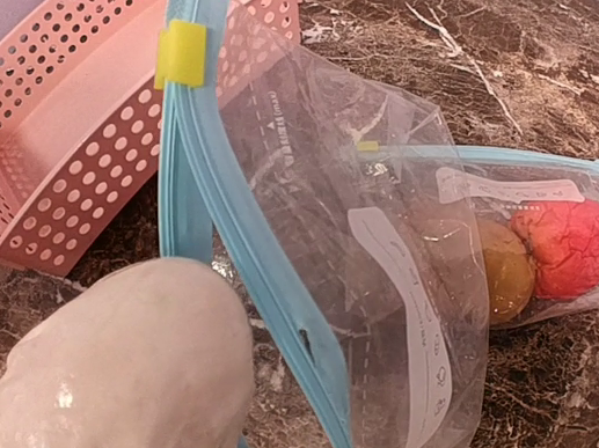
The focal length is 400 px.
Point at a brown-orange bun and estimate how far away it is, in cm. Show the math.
Location: (505, 271)
Edge pixels: (503, 226), (515, 316)
Apparent span = √((515 − 503)² + (316 − 226)²) = 91 px
Actual span ≈ 4.7 cm
Distance = focal length × actual span / apparent span = 400 × 4.7 / 91 = 20.7 cm
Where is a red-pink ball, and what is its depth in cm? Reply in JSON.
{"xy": [574, 248], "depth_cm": 19.0}
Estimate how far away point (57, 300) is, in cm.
23.9
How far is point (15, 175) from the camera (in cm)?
26.2
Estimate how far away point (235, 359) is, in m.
0.07
